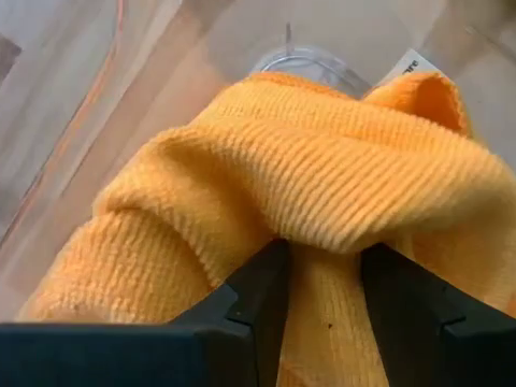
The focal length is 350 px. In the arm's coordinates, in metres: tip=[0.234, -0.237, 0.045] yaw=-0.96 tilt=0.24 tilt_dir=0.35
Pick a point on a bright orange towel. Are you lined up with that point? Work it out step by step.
Bright orange towel: at (316, 184)
Where the gripper would land: (329, 257)
Offset right in the image ≈ -0.007 m
Offset up in the image ≈ 0.025 m
Image right, in the arm's axes = (cos(yaw), sin(yaw)) = (cos(-0.96), sin(-0.96)) = (0.574, -0.819)
Image up, in the arm's axes = (-sin(yaw), cos(yaw)) = (0.819, 0.574)
Move = offset right * image right + offset up * image up = -0.007 * (0.574, -0.819) + 0.025 * (0.819, 0.574) = (0.016, 0.020) m
New position = tip + move = (0.234, -0.237) + (0.016, 0.020) = (0.250, -0.217) m
Distance to move = sqrt(0.016^2 + 0.020^2) = 0.026 m
Lined up (within 0.02 m)? 0.026 >= 0.02, so no
